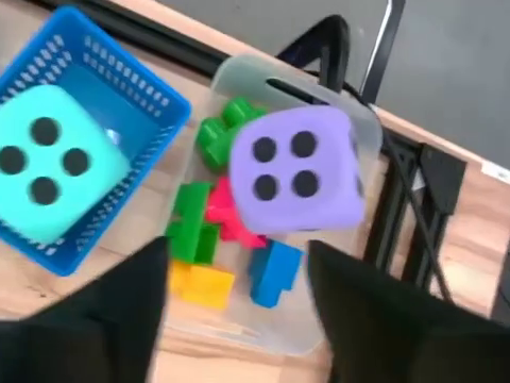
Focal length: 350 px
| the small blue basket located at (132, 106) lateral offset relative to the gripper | 7.5 cm to the left. |
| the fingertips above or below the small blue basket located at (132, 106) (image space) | Below. |
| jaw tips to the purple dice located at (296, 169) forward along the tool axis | 11.7 cm. |
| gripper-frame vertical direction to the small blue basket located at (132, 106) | Up. |
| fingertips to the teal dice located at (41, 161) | 15.0 cm. |
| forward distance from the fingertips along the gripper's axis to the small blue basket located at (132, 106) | 20.7 cm. |
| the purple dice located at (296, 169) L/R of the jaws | Right. |
